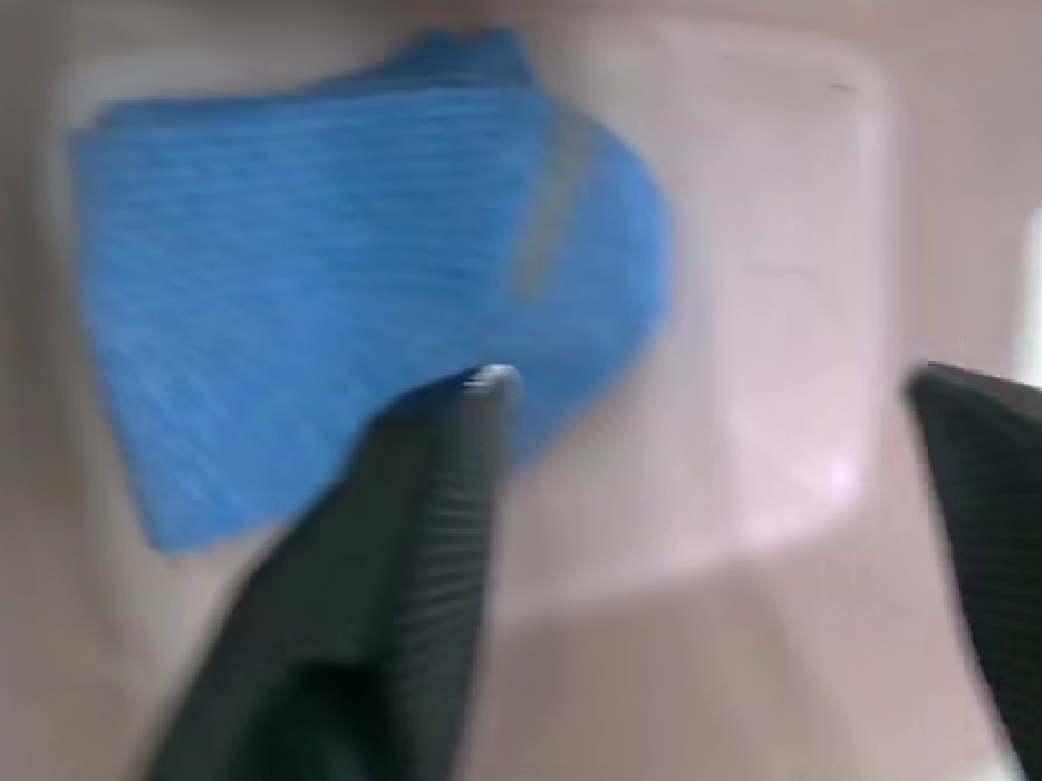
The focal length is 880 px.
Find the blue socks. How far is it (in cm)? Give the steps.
Pixel: (355, 280)
Opposite edges: (92, 345), (657, 187)
Size in pixels = sqrt((657 - 92)^2 + (345 - 187)^2) = 587 px
Real size ≈ 11.2 cm
Distance = focal length * real size / size in pixels = 880 * 11.2 / 587 = 16.8 cm
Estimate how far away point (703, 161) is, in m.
0.217
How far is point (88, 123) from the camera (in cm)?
15.3
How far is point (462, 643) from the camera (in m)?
0.076
